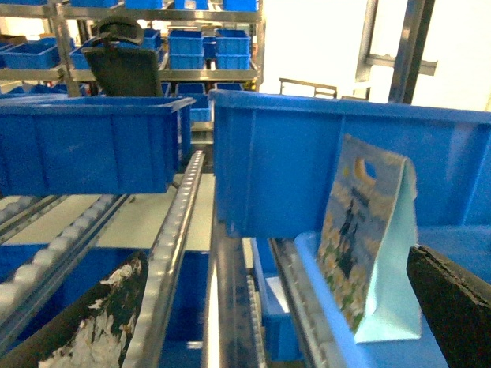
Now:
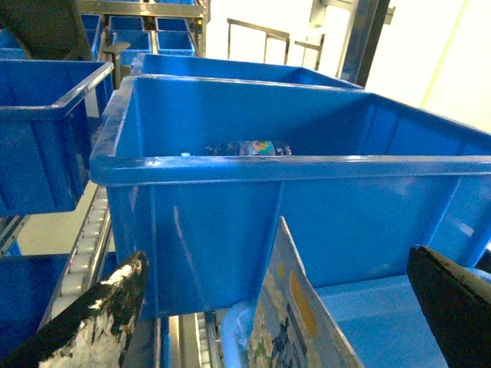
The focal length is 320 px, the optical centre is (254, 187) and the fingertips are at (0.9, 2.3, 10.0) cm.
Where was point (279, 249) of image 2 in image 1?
[342, 156]
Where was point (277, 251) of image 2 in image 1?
[341, 159]
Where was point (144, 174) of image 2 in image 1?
[250, 98]
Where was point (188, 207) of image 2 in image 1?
[276, 133]
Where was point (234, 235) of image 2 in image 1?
[307, 164]
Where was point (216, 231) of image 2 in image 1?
[294, 159]
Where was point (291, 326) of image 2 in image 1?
[355, 201]
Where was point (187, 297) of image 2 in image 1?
[269, 220]
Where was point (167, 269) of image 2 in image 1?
[257, 186]
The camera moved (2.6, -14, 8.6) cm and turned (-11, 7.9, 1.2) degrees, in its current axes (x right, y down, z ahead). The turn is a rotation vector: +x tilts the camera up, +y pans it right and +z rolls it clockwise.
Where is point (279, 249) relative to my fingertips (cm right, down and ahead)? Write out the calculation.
Match in image 1: (342, 156)
Lens distortion: small
With the camera's turn undone = (342, 156) rotated by (11, -7.9, -1.2) degrees = (297, 92)
Disparity in y = 92 - 249 = -157 px
Pixels from centre = 92 - 187 = -95 px
Depth = (focal length · move down - pixels from centre · move ahead) / disparity = (320 · (-14) - (-95) · 8.6) / (-157) = (-4480 - (-817)) / (-157) = -3663 / (-157) = 23.3 cm
Right of the camera = (x - centre x) · depth / focal length = (279 - 254) · 23.3 / 320 = 1.8 cm
Down from the camera = (y - centre y) · depth / focal length = (249 - 187) · 23.3 / 320 = 4.5 cm
From the fingertips = (right, down, depth) - fingertips = (1.8, 4.5, 23.3) - (0.9, 2.3, 10.0) = (0.9, 2.2, 13.3) cm
Is that point where the fingertips would close? no
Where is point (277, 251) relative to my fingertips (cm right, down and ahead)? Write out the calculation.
Match in image 1: (341, 159)
Lens distortion: small
With the camera's turn undone = (341, 159) rotated by (11, -7.9, -1.2) degrees = (296, 95)
Disparity in y = 95 - 251 = -156 px
Pixels from centre = 95 - 187 = -92 px
Depth = (focal length · move down - pixels from centre · move ahead) / disparity = (320 · (-14) - (-92) · 8.6) / (-156) = (-4480 - (-791.2)) / (-156) = -3688.8 / (-156) = 23.6 cm
Right of the camera = (x - centre x) · depth / focal length = (277 - 254) · 23.6 / 320 = 1.7 cm
Down from the camera = (y - centre y) · depth / focal length = (251 - 187) · 23.6 / 320 = 4.7 cm
From the fingertips = (right, down, depth) - fingertips = (1.7, 4.7, 23.6) - (0.9, 2.3, 10.0) = (0.8, 2.4, 13.6) cm
Is that point where the fingertips would close? no
